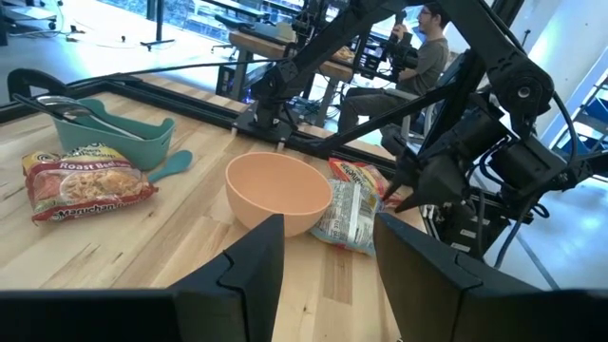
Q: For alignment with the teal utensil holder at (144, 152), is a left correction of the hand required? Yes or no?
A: Yes
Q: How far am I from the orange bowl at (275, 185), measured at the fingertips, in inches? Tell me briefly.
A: Estimated at 14.9 inches.
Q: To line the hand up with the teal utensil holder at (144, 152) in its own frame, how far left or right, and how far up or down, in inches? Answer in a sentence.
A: It's 10.0 inches left and 2.8 inches down in the gripper's frame.
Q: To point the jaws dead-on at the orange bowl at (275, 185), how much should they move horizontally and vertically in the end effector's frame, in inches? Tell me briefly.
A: Go 2.3 inches left and 5.0 inches down.
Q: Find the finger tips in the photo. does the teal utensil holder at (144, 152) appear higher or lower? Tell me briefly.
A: The teal utensil holder at (144, 152) is higher in the photo.
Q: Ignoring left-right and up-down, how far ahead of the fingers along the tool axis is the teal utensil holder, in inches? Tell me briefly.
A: That'd be 13.6 inches.
